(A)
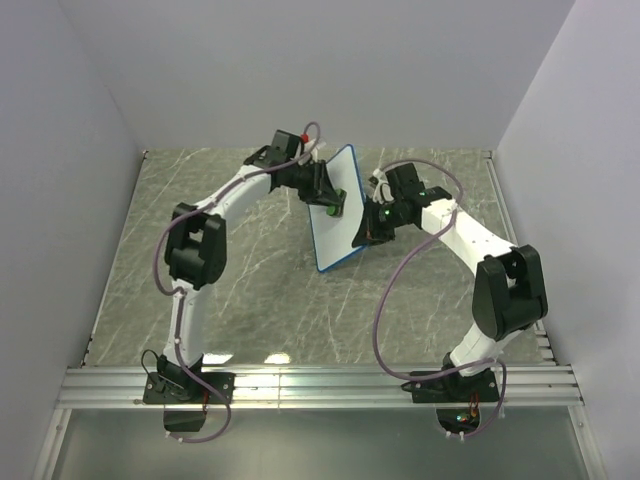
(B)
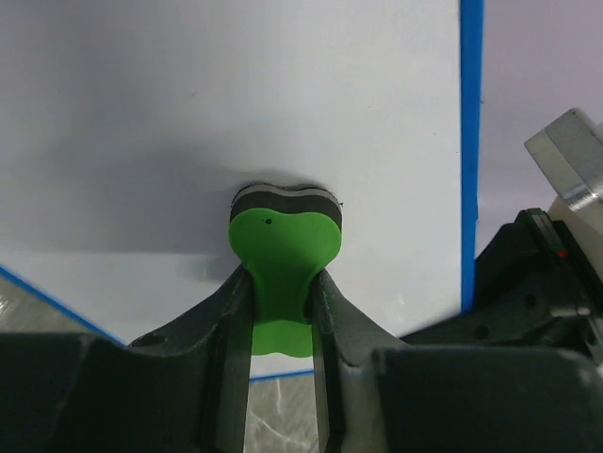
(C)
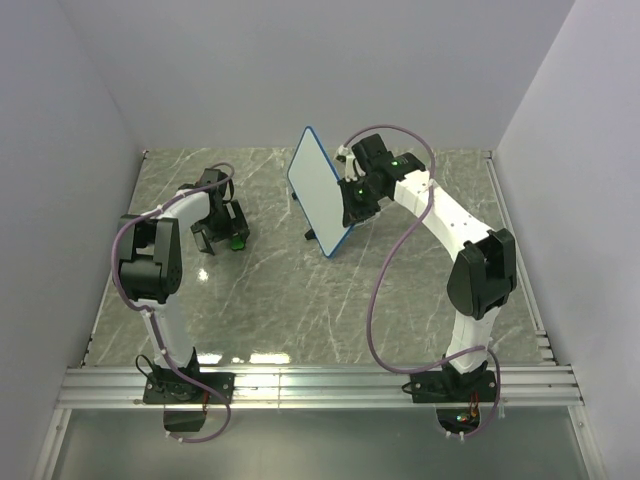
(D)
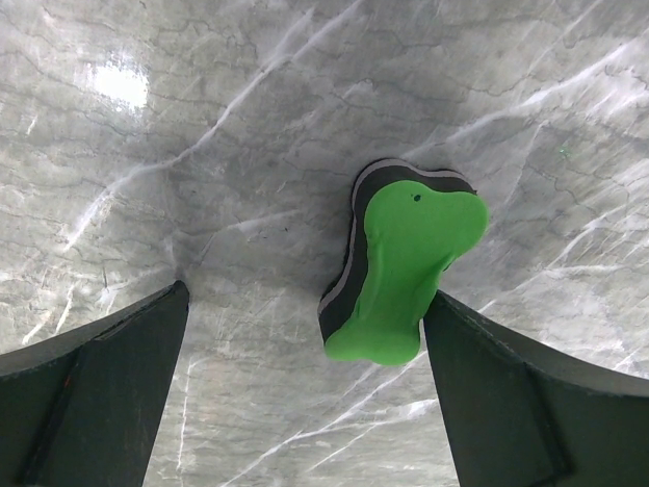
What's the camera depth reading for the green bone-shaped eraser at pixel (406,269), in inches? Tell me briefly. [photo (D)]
Maybe 5.0 inches.
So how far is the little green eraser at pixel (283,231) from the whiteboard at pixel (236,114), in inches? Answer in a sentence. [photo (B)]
That's roughly 1.6 inches.
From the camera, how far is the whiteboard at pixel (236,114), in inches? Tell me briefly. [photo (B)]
4.6 inches from the camera.
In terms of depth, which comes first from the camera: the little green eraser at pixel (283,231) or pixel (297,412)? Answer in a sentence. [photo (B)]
The little green eraser at pixel (283,231) sits closer.
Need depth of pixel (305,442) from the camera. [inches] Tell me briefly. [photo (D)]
About 8.5 inches from the camera.
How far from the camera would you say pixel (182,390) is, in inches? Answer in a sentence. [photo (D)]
I'd estimate 7.3 inches.
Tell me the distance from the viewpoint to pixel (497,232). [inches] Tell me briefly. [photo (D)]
Maybe 5.7 inches.
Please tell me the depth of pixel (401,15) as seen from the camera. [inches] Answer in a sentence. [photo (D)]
It's about 4.1 inches away.
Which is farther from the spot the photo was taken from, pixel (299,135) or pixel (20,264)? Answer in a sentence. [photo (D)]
It's pixel (20,264).
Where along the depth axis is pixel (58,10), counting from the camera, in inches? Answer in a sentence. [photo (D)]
It's about 3.9 inches away.
